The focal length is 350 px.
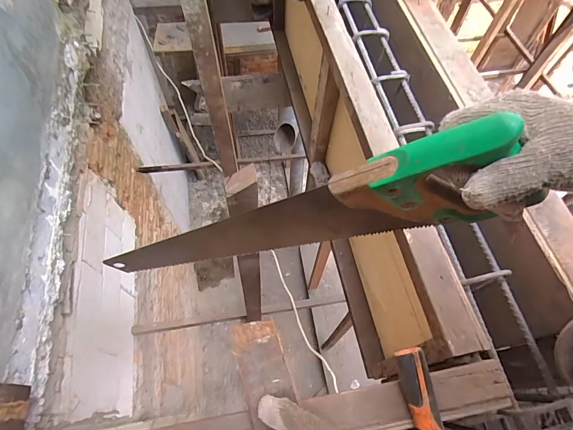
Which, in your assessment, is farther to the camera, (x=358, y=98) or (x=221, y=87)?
(x=221, y=87)

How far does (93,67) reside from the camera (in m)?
1.759

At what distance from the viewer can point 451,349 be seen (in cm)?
43.3

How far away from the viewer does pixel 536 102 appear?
0.246m

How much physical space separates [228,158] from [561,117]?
1.303 meters

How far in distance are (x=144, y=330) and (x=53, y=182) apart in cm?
92.5

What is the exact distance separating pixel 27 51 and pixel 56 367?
1050 millimetres

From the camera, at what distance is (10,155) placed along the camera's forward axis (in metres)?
0.994

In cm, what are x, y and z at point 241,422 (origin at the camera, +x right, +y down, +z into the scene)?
(-5.1, 23.5, 39.5)

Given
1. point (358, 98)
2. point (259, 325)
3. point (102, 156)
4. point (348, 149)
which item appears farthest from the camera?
point (102, 156)

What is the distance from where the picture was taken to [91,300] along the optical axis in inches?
57.40

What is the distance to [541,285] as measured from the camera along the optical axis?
49.6 cm

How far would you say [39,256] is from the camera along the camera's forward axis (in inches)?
42.00

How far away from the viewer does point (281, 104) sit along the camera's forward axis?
1362mm

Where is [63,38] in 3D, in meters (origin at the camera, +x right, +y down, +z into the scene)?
(-0.928, -0.734, 1.450)

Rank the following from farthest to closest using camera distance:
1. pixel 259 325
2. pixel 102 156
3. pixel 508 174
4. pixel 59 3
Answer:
pixel 102 156 > pixel 59 3 > pixel 259 325 > pixel 508 174

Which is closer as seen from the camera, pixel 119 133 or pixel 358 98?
pixel 358 98

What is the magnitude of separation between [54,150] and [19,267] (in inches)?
18.94

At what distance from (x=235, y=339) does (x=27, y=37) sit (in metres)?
1.348

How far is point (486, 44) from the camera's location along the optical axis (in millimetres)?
2372

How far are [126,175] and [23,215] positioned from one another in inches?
47.61

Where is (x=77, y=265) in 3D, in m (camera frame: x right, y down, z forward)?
(-0.821, 0.197, 1.371)

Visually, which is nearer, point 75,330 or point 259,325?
point 259,325
